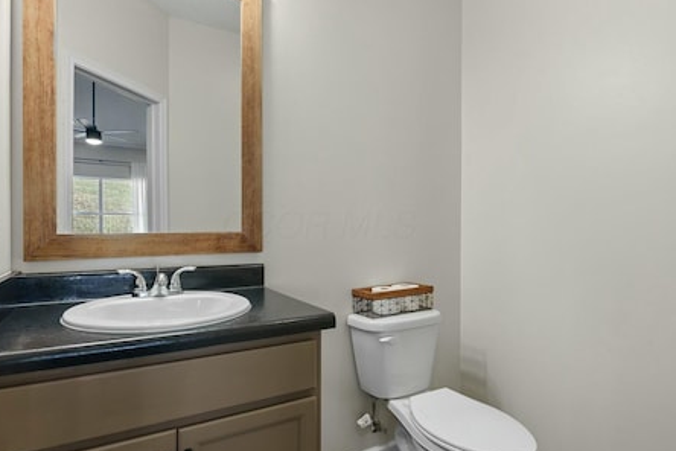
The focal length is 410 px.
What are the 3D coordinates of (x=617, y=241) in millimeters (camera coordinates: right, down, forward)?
(1067, 61, 1624)

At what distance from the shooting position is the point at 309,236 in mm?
1732

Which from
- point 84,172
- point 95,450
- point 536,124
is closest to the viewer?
point 95,450

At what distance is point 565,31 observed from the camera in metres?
1.78

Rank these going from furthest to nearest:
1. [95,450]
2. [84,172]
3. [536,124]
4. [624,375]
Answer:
[536,124], [624,375], [84,172], [95,450]

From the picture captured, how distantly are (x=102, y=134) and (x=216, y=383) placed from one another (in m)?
0.90

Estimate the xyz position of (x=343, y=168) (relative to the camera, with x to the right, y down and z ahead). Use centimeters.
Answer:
(2, -26, 182)

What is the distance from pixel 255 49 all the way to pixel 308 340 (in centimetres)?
111

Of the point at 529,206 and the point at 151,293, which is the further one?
the point at 529,206

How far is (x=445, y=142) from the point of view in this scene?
2.18m

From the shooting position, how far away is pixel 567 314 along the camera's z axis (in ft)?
5.87

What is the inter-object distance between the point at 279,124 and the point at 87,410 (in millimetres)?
1172

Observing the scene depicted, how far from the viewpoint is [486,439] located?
4.48ft

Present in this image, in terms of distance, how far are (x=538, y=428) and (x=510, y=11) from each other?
6.38 ft

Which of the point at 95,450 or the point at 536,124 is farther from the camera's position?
the point at 536,124

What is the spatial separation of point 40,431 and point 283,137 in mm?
1217

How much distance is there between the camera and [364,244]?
1.89 m

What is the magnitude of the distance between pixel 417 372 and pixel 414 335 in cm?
16

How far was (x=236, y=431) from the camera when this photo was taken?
101 cm

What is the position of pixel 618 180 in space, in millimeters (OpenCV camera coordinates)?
(1069, -173, 1616)

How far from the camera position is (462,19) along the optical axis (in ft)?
7.32

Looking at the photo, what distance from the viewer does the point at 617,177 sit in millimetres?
1620

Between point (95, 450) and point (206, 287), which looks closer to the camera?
point (95, 450)
